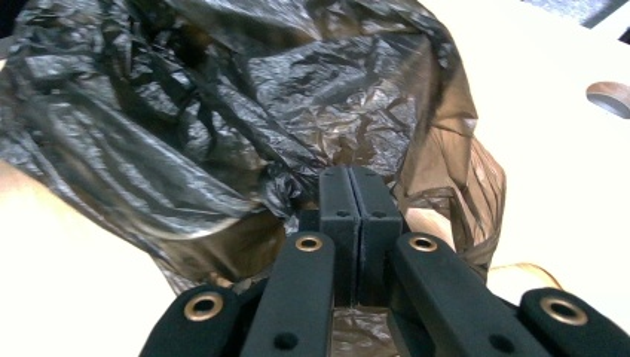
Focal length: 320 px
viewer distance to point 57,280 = 24 cm.
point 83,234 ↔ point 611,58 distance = 52 cm.
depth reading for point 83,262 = 25 cm.
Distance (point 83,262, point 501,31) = 47 cm.
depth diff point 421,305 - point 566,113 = -23 cm.
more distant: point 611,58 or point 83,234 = Point 611,58.
